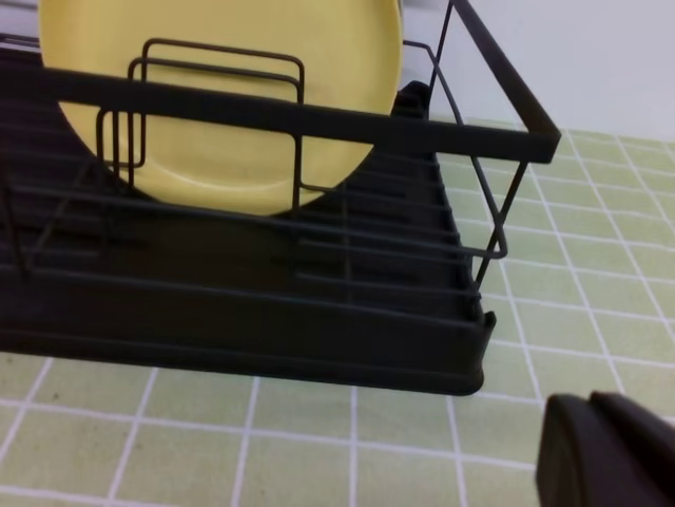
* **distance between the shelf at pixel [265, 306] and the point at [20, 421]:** 131mm
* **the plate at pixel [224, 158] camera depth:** 437mm
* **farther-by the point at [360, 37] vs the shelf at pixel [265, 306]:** 70mm
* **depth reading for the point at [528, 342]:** 419mm
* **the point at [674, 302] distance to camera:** 484mm
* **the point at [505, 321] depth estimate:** 433mm
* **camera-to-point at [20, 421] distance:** 314mm
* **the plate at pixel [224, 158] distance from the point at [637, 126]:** 515mm
